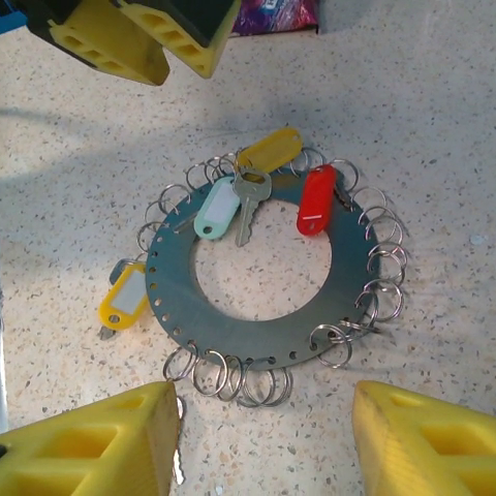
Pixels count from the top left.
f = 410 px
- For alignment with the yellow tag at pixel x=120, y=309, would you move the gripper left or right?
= left
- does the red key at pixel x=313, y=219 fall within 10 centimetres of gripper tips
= no
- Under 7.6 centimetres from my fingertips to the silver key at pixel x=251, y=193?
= no
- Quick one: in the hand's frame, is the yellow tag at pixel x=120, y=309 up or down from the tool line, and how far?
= 5.7 centimetres down
